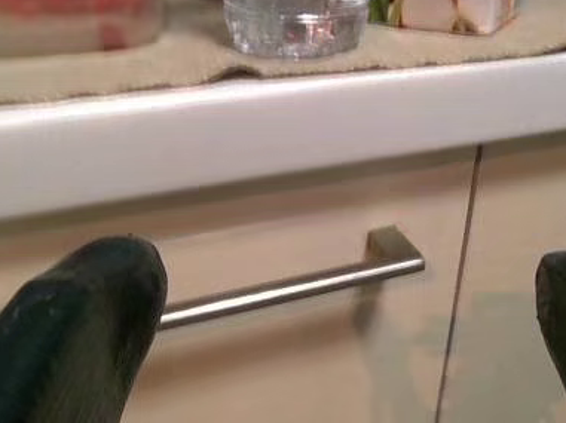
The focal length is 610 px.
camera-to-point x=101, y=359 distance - 8 centimeters
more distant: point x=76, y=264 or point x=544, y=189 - Point x=544, y=189
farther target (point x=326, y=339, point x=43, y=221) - Point x=326, y=339
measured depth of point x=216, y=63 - 24 centimeters
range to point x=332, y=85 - 23 centimeters
